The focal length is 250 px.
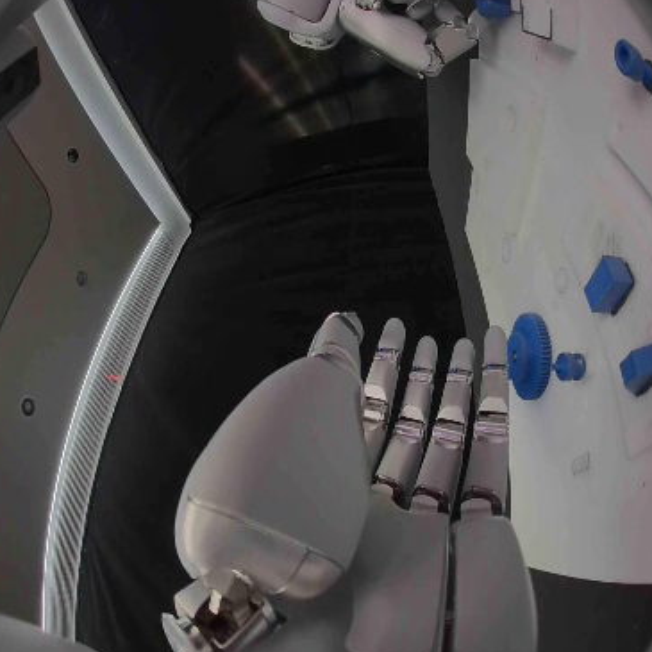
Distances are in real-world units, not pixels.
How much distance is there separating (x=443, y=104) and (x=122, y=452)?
5.374ft

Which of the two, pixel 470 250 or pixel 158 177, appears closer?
pixel 470 250

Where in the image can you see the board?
(602, 490)

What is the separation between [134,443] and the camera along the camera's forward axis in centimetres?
93.6

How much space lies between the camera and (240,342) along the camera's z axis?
3.164ft

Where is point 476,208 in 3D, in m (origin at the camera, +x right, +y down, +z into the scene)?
(0.184, -0.118, 0.256)

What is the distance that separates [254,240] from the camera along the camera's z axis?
1248 mm

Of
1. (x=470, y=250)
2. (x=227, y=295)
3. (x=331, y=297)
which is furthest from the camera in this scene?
(x=227, y=295)

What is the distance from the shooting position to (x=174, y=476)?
795 mm

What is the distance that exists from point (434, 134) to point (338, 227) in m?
0.654

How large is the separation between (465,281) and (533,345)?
0.235m

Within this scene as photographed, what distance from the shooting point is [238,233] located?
1343 mm

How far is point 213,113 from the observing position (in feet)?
3.461

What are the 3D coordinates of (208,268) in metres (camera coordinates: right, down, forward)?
(-0.679, -0.273, 1.301)

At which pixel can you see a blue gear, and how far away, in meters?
(529, 356), 0.139 meters

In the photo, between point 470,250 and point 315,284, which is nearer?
point 470,250

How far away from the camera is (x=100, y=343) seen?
1.081 meters

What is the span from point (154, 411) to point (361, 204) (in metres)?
1.277

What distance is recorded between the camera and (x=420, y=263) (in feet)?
2.767
